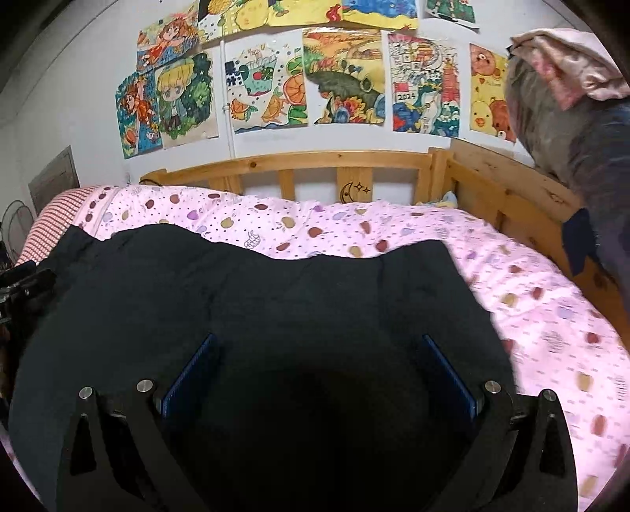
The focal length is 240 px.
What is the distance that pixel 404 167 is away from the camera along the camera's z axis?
26.65 inches

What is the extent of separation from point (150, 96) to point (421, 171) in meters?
1.005

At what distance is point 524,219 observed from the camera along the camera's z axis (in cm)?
33.5

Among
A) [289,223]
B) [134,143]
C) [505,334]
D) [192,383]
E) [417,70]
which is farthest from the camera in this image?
[134,143]

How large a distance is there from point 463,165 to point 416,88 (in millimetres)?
297

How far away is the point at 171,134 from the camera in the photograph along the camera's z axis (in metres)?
0.673

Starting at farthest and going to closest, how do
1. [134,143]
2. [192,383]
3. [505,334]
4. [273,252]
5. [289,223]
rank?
[134,143], [289,223], [273,252], [505,334], [192,383]

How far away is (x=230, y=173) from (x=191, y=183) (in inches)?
6.80

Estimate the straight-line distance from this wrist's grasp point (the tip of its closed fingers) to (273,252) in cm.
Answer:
17.4

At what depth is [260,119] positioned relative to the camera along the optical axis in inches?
26.13

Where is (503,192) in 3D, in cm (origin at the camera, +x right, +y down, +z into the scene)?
(40.1, -15.8, 39.4)

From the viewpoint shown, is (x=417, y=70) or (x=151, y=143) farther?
(x=151, y=143)

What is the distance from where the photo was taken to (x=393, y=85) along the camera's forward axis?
22.61 inches

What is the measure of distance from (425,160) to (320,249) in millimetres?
584

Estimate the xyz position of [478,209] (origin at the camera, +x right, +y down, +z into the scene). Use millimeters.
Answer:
(408, -141, 505)

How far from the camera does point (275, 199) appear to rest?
0.356m

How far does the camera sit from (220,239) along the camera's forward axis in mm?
298

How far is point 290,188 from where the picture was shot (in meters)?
0.751

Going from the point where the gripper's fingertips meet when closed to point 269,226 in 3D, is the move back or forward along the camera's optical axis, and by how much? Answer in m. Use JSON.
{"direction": "forward", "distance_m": 0.183}

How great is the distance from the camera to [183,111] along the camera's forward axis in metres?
0.626

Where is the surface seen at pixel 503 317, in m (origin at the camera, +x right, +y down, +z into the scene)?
(0.162, 0.045, 0.163)

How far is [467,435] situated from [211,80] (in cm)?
93.0

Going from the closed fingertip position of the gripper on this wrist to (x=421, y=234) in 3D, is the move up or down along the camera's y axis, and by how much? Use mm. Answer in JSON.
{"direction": "up", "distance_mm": 76}

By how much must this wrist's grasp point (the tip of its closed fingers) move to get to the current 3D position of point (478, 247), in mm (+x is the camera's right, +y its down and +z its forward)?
(191, -58, 115)

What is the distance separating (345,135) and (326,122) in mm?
72

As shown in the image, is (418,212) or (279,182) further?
(279,182)

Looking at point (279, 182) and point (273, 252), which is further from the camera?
point (279, 182)
